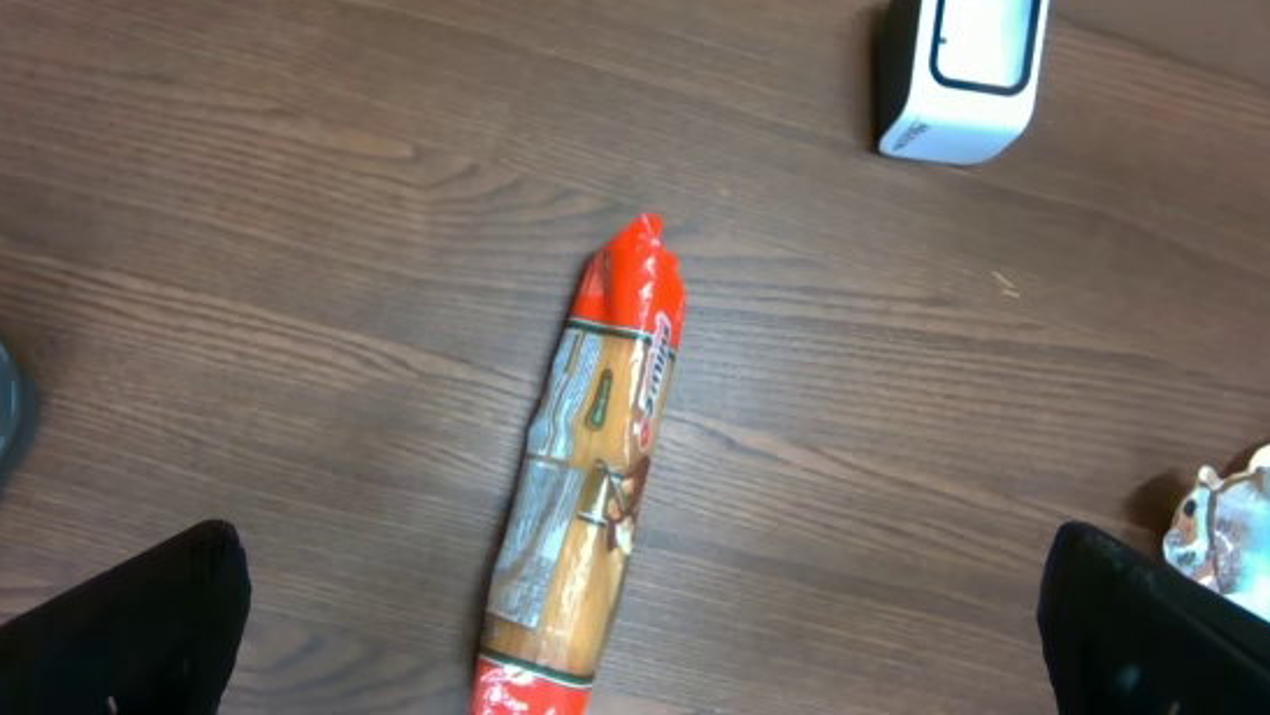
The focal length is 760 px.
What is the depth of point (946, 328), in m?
0.511
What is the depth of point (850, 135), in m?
0.529
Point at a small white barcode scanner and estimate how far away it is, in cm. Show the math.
Pixel: (967, 10)
Edge pixels: (881, 41), (1039, 64)
Size in the image = √((1039 − 881)² + (64 − 41)²) = 160 px
Actual size ≈ 10.2 cm
Depth = focal length × actual size ÷ size in the image = 760 × 10.2 ÷ 160 = 48.4 cm
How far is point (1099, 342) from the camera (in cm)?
53.2
